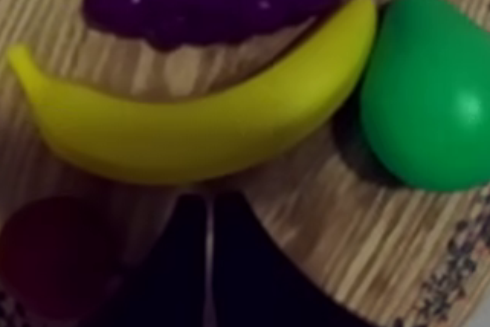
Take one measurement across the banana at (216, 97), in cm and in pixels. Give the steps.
True size ≈ 13.9 cm
Opposite edges: (37, 123), (359, 77)
Apparent size = √((359 − 37)² + (123 − 77)²) = 325 px
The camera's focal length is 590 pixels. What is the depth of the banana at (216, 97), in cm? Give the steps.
Distance = focal length × true size ÷ apparent size = 590 × 13.9 ÷ 325 = 25.2 cm
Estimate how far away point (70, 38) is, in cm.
27.2
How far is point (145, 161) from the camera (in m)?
0.239
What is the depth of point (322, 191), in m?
0.269
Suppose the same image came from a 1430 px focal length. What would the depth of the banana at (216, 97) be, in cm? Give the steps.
Distance = focal length × true size ÷ apparent size = 1430 × 13.9 ÷ 325 = 61.2 cm
